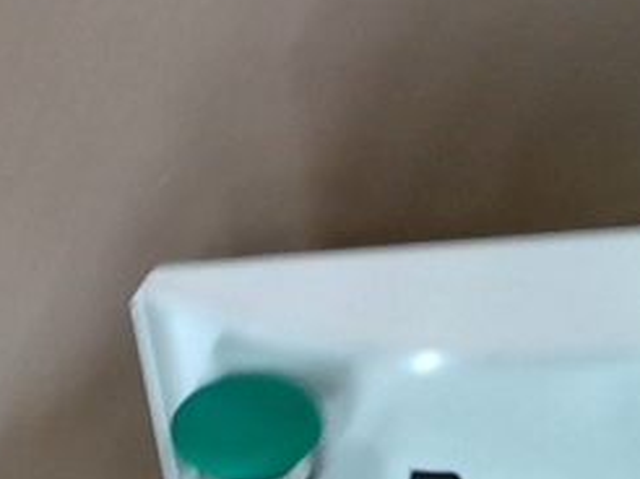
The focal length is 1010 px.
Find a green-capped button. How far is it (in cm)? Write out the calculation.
Location: (245, 425)
Edge pixels: (173, 428), (321, 428)
Apparent size = 321 - 173 = 148 px
True size ≈ 3.6 cm
Distance = focal length × true size / apparent size = 1010 × 3.6 / 148 = 24.6 cm
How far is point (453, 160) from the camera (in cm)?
31.7
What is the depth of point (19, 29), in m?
0.328
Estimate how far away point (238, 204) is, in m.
0.333
